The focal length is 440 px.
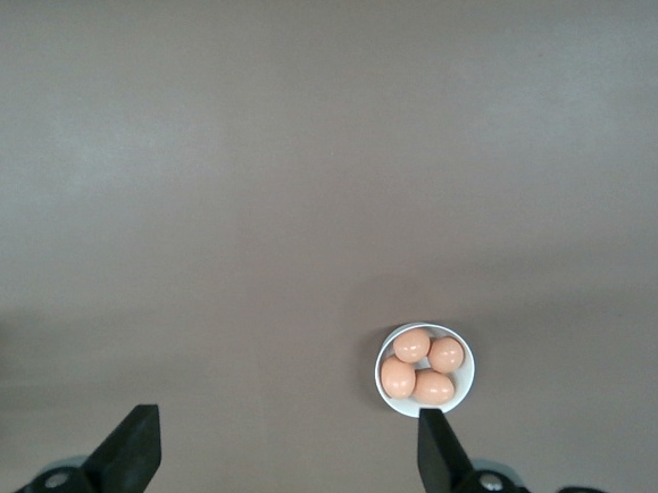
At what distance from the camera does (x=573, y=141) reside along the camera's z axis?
529 millimetres

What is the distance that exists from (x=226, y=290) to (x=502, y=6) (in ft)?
1.527

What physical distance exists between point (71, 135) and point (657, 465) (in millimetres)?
870

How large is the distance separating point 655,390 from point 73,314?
2.507 feet

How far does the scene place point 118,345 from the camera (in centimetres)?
55.8

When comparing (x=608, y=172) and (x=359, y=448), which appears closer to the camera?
(x=608, y=172)

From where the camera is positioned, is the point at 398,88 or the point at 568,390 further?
the point at 568,390

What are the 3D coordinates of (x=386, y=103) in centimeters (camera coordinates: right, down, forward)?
(6.8, -16.7, 52.0)

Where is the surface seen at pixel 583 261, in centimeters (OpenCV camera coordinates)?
(31.8, 1.9, 55.1)

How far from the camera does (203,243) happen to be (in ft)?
1.773

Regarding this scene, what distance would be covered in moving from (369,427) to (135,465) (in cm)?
49.8

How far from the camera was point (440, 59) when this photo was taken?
1.686 feet

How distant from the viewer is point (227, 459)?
58.2cm

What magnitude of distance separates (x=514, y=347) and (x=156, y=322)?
1.510 ft

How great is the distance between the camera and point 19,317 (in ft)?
1.808

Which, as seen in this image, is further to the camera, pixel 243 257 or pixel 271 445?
pixel 271 445

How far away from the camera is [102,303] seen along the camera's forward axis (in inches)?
21.64

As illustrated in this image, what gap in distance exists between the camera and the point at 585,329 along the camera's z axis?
56.3 cm

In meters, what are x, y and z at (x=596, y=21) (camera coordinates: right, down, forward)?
(0.306, -0.258, 0.511)

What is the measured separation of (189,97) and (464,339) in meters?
0.450

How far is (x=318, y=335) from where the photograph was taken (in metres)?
0.559
